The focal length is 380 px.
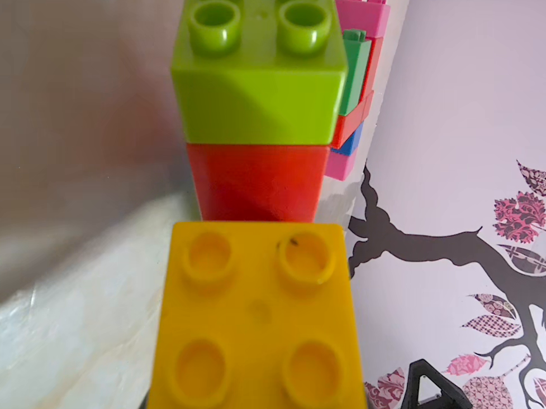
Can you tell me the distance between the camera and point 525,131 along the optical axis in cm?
67.9

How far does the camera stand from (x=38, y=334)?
0.093 m

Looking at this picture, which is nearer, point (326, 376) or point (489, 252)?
point (326, 376)

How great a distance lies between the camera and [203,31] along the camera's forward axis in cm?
6.2

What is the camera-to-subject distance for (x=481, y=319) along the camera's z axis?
0.765 m

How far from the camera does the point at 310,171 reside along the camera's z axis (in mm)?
89

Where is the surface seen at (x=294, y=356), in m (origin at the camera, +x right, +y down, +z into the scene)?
(0.003, 0.023, 0.066)

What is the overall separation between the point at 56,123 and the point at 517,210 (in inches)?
31.24

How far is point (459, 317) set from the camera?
77.9cm

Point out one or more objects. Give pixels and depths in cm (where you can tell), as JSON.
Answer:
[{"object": "yellow brick", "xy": [260, 335]}, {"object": "lime brick", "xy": [260, 91], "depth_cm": 7.0}]

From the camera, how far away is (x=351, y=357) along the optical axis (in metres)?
0.066

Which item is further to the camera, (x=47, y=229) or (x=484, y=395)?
(x=484, y=395)

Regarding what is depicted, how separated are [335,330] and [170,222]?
0.083 metres

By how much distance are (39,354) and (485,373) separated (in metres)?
0.866

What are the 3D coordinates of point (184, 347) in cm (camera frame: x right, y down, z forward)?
(-1.5, 2.2, 6.4)

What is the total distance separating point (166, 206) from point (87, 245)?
0.034 metres

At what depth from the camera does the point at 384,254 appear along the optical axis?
31.69 inches

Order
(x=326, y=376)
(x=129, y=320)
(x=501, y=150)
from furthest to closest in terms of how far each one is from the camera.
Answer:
(x=501, y=150), (x=129, y=320), (x=326, y=376)
